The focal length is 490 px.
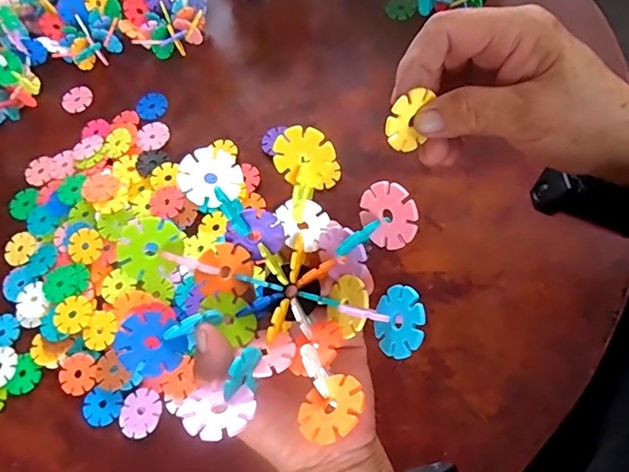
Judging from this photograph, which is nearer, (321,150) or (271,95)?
(321,150)

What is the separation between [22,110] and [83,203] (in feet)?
0.52

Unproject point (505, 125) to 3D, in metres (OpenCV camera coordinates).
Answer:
(0.088, -0.051, 0.220)

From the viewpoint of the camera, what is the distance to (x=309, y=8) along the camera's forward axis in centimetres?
53.5

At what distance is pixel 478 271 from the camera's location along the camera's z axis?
0.38m

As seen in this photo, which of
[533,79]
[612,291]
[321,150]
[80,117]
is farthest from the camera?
[80,117]

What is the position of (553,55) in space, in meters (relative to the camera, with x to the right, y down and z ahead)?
(0.105, -0.079, 0.209)

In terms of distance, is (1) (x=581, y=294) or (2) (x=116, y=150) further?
(2) (x=116, y=150)

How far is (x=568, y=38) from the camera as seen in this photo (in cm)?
21.0

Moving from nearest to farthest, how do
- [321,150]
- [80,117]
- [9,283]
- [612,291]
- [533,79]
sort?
[533,79] → [321,150] → [612,291] → [9,283] → [80,117]

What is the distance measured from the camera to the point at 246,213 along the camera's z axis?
26.5 cm

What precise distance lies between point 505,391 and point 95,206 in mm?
378

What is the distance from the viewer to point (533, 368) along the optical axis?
1.137 feet

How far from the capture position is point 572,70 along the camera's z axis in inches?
8.25

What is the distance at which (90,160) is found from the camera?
48.6 centimetres

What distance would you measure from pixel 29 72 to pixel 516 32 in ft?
1.61

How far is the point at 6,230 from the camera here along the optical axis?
1.566ft

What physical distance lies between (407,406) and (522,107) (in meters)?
0.23

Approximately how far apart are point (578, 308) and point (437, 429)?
0.14m

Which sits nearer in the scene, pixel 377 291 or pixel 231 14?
pixel 377 291

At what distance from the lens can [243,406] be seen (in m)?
0.22

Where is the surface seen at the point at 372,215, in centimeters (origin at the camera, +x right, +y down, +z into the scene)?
(2.9, -1.0, 23.8)

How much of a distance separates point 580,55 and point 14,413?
0.47m
